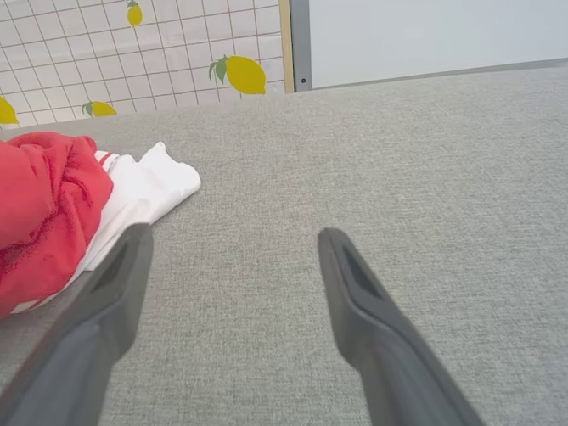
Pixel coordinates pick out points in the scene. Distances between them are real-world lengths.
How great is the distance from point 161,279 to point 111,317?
0.14 m

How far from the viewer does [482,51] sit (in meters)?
1.11

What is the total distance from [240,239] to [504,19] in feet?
3.61

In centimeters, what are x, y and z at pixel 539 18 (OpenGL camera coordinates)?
(60.9, 46.8, -106.8)

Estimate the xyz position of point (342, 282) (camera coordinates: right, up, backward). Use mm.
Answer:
(12, -14, -91)

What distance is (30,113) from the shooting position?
2.995 ft

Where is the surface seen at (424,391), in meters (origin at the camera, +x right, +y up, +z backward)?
(0.021, -0.028, -0.069)

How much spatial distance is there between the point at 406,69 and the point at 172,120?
89.2 centimetres

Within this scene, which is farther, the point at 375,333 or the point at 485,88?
the point at 485,88

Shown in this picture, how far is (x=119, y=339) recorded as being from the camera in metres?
0.08

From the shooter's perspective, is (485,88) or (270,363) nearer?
(270,363)

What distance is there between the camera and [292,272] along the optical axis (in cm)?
21.9

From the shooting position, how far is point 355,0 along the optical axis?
1003mm

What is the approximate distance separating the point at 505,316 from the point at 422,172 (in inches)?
4.41

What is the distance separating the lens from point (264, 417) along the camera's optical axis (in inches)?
6.54

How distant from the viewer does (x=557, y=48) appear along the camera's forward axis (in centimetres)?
112.2

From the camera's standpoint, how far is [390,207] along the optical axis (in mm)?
257

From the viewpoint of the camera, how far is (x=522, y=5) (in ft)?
3.43

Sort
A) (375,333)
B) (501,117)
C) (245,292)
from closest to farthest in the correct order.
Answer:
(375,333) < (245,292) < (501,117)

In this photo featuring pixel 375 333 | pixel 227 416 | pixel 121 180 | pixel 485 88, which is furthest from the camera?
pixel 485 88

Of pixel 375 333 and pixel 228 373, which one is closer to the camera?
pixel 375 333

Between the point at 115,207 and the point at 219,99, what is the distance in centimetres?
73.7

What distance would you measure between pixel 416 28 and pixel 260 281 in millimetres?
1029
